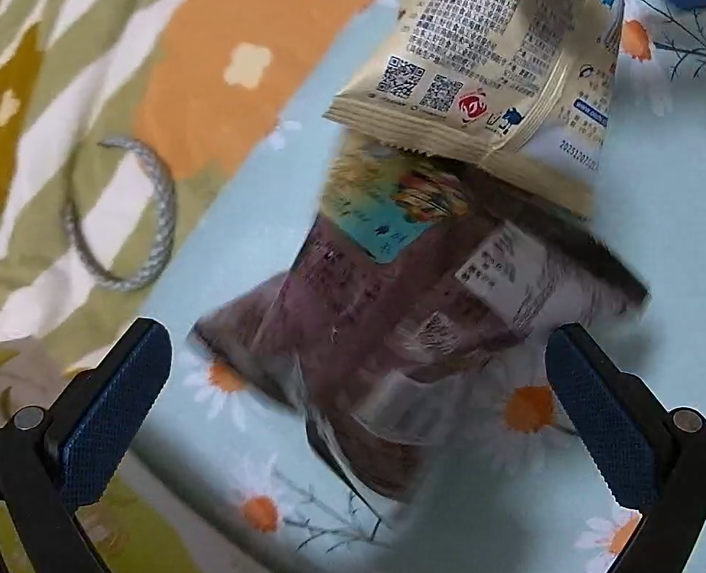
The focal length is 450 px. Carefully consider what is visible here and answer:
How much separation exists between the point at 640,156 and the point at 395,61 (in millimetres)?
125

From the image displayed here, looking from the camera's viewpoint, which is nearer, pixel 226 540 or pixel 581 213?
pixel 581 213

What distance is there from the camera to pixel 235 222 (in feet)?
0.627

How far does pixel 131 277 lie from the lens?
1.311ft

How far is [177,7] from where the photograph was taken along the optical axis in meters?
0.383

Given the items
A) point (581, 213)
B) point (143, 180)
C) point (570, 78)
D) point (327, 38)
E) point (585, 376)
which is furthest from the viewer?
point (143, 180)

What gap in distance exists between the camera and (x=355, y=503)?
0.601ft

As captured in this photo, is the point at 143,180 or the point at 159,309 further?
the point at 143,180

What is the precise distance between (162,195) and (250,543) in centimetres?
30.9

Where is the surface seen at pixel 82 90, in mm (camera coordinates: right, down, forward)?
(-301, -199, 390)

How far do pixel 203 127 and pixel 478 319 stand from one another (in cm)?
34.8

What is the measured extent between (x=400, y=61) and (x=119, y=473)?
19.7 cm

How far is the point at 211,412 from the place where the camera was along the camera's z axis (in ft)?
0.636

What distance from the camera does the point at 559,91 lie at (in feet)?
0.376

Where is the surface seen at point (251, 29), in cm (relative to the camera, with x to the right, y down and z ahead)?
(-9.9, -24.1, 36.6)

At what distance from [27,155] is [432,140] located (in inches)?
18.82

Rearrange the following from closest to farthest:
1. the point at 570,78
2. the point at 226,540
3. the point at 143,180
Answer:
the point at 570,78, the point at 226,540, the point at 143,180

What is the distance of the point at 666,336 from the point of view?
157 millimetres

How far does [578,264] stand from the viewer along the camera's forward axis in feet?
0.387

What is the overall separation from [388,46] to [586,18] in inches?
2.39

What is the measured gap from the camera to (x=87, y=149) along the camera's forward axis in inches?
15.89

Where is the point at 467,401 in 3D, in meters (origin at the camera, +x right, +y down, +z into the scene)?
(0.045, 0.048, 0.173)
